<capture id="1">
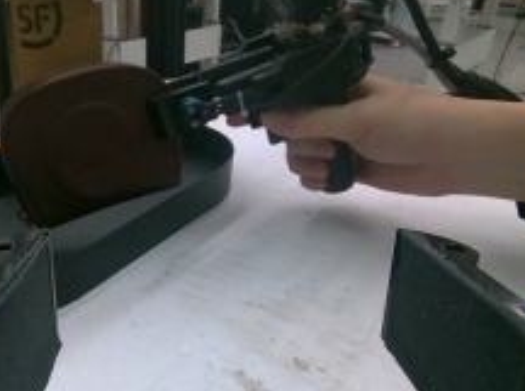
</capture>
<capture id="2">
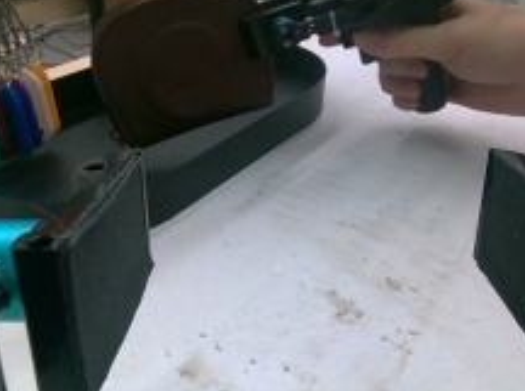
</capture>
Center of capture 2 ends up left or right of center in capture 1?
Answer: left
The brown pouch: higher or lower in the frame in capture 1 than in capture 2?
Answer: lower
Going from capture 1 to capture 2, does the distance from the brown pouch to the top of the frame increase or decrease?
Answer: decrease
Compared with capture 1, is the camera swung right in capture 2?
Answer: no
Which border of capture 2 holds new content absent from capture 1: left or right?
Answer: left
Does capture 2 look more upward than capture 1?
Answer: no
